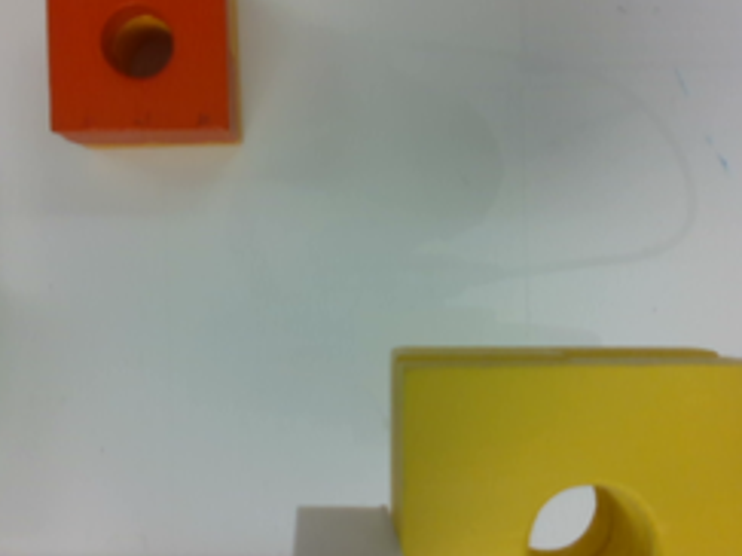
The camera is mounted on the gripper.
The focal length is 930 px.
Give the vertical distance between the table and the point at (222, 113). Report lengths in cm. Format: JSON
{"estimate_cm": 3.0}
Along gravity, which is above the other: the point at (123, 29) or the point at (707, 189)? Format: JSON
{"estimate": "point at (123, 29)"}
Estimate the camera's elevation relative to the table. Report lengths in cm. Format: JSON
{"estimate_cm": 24.4}
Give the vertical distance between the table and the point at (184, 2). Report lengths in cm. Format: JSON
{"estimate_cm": 3.0}
